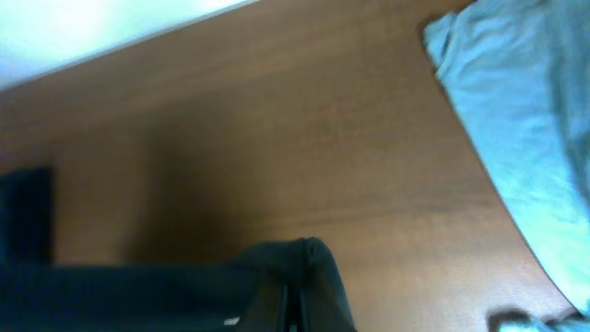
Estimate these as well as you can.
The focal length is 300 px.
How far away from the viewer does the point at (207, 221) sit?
487 mm from the camera.
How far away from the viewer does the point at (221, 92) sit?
518 mm from the camera.
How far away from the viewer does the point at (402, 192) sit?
422 mm from the camera.
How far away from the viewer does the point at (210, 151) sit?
505 mm from the camera.
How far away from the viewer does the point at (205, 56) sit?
537 mm from the camera.
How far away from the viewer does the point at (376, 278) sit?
413 mm from the camera.
